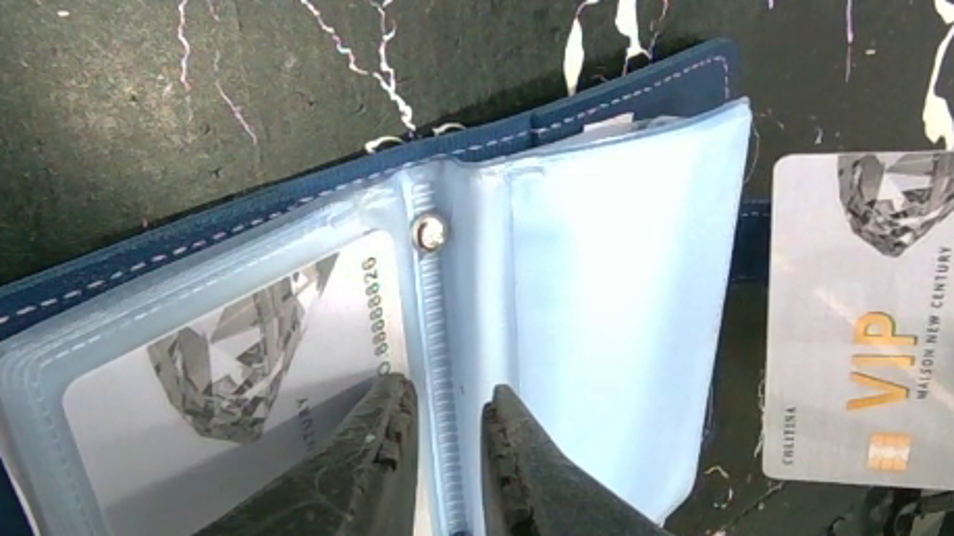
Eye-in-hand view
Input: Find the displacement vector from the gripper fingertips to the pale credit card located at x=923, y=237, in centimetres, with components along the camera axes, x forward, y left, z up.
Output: [2.1, -9.1, 2.7]
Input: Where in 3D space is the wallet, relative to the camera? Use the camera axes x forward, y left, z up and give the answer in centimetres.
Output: [14.4, -0.7, 0.5]
